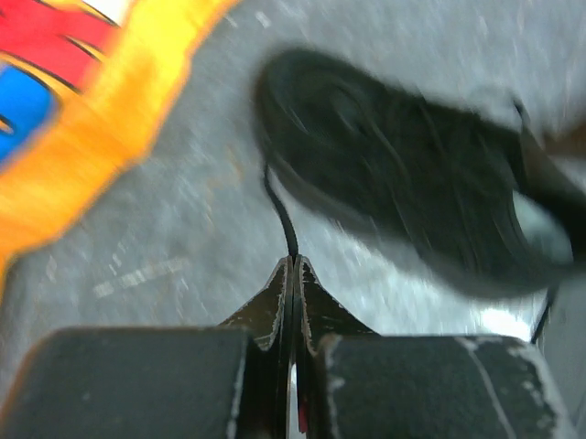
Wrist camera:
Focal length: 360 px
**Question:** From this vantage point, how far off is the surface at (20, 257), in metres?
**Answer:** Approx. 0.248 metres.

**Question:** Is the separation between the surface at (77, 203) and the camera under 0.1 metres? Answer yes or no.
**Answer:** No.

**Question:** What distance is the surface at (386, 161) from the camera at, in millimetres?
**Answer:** Approx. 229 millimetres.

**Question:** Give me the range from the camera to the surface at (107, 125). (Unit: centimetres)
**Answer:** Approx. 20.7 centimetres.

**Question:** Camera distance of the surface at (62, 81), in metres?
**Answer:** Approx. 0.182 metres.

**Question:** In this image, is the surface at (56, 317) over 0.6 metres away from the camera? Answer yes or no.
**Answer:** No.

